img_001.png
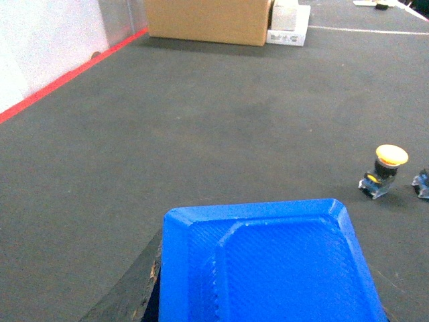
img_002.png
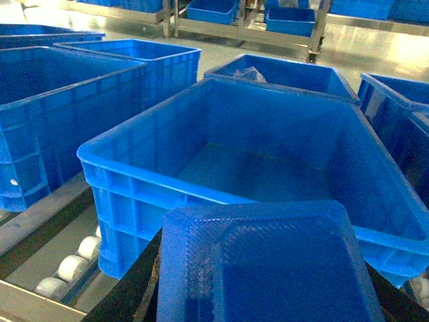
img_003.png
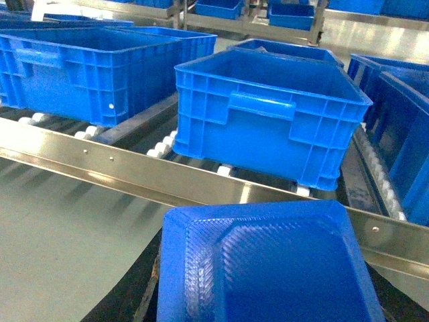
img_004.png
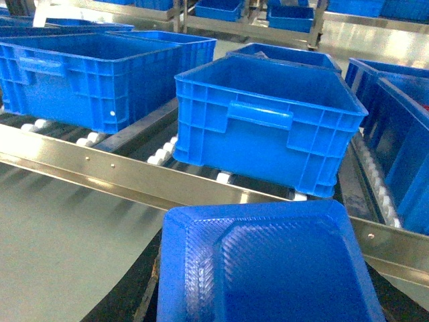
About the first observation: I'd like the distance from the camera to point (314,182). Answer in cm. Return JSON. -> {"result_cm": 44.1}
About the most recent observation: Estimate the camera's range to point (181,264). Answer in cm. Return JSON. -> {"result_cm": 6.3}
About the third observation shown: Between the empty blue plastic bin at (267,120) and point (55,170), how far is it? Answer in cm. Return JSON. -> {"result_cm": 44.8}
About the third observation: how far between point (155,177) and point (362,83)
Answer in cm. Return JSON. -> {"result_cm": 76.6}
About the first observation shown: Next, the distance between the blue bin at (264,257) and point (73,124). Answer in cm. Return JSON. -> {"result_cm": 62.3}
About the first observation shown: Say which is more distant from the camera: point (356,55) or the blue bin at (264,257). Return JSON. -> {"result": "point (356,55)"}
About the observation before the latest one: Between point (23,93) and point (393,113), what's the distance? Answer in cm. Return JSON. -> {"result_cm": 83.5}
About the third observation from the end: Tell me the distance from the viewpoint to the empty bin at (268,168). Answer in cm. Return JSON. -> {"result_cm": 58.4}
